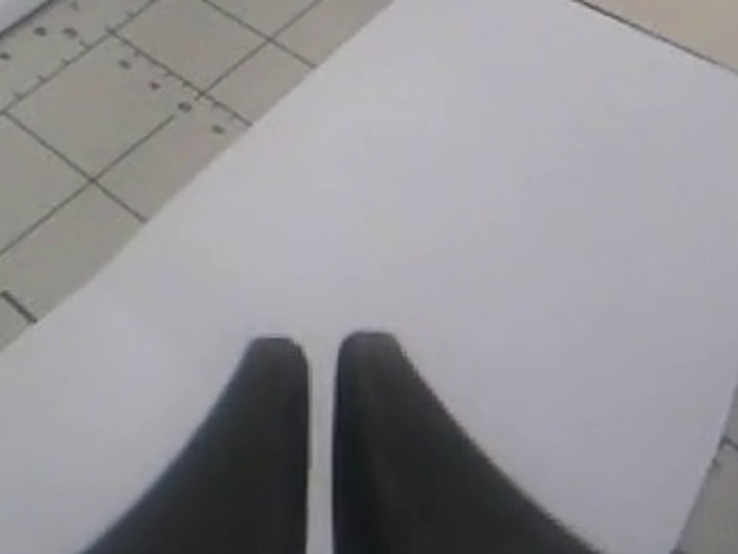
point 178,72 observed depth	0.238m.
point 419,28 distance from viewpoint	0.240m.
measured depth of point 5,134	0.231m.
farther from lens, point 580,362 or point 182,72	Point 182,72.
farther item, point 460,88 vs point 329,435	Point 460,88.
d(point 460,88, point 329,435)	0.145m.
